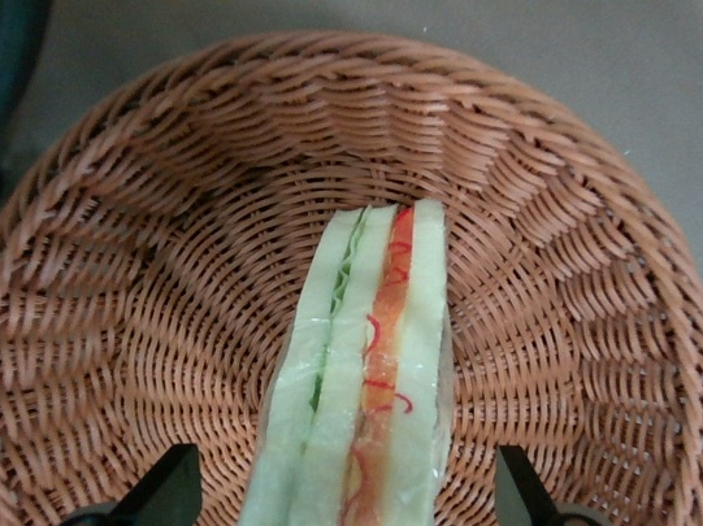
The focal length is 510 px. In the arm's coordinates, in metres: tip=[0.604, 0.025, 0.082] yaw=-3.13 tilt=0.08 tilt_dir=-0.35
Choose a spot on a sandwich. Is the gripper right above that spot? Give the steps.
Sandwich: pixel (360, 413)
Spot straight below the gripper: (352, 452)
Gap right in the picture ≈ 0.005 m
Gap up in the picture ≈ 0.019 m
Picture right, in the arm's axes = (cos(yaw), sin(yaw)) = (cos(-3.13), sin(-3.13)) = (-1.000, -0.012)
Picture up, in the arm's axes = (-sin(yaw), cos(yaw)) = (0.012, -1.000)
Move = gap right × picture right + gap up × picture up = 0.005 × (-1.000, -0.012) + 0.019 × (0.012, -1.000) = (-0.005, -0.019) m
Target = tip + move = (0.604, 0.025) + (-0.005, -0.019) = (0.599, 0.006) m
Distance to move = √((-0.005)² + (-0.019)²) = 0.01965 m
Lined up (within 0.02 m)? 0.01965 < 0.02, so yes
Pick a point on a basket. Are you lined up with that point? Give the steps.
Basket: pixel (582, 298)
Spot straight below the gripper: (352, 452)
Gap right in the picture ≈ 0.088 m
Gap up in the picture ≈ 0.042 m
Picture right, in the arm's axes = (cos(yaw), sin(yaw)) = (cos(-3.13), sin(-3.13)) = (-1.000, -0.012)
Picture up, in the arm's axes = (-sin(yaw), cos(yaw)) = (0.012, -1.000)
Move = gap right × picture right + gap up × picture up = 0.088 × (-1.000, -0.012) + 0.042 × (0.012, -1.000) = (-0.087, -0.043) m
Target = tip + move = (0.604, 0.025) + (-0.087, -0.043) = (0.517, -0.018) m
Distance to move = √((-0.087)² + (-0.043)²) = 0.097 m
Lined up (within 0.02 m)? 0.097 ≥ 0.02, so no
